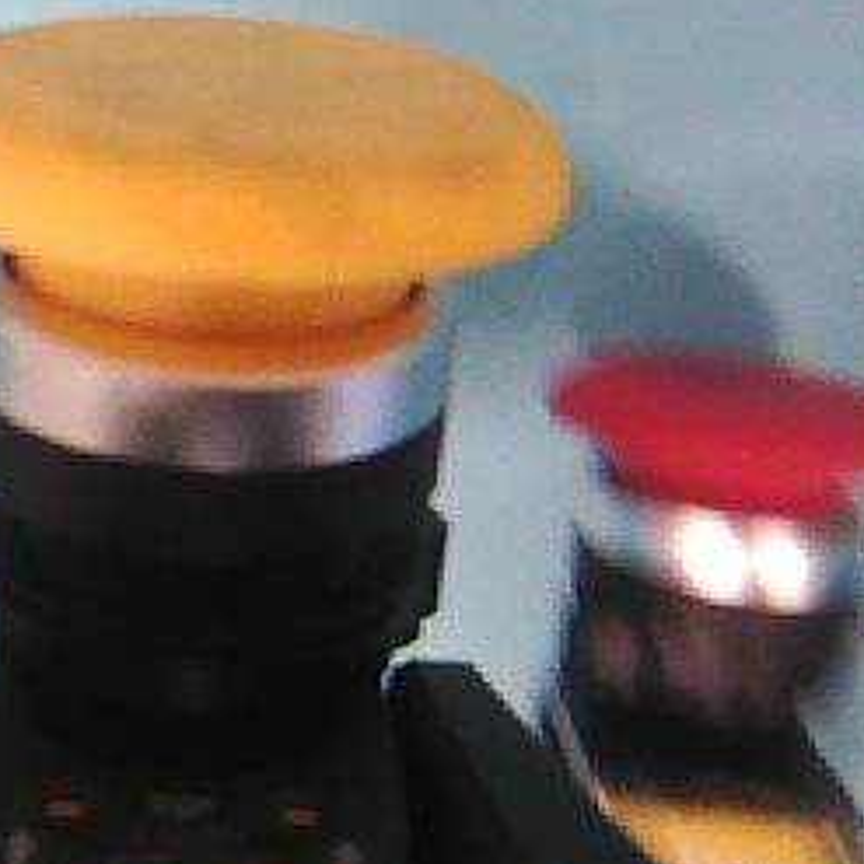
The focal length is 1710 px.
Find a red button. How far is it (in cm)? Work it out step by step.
Position in the image: (736, 432)
Edge pixels: (732, 510), (749, 357)
Size in pixels = √((749 − 732)² + (510 − 357)²) = 154 px
Physical size ≈ 1.5 cm
Distance from the camera = focal length × physical size / size in pixels = 1710 × 1.5 / 154 = 16.7 cm
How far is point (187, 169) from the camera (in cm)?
8.8
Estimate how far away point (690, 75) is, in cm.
19.4
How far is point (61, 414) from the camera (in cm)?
9.5
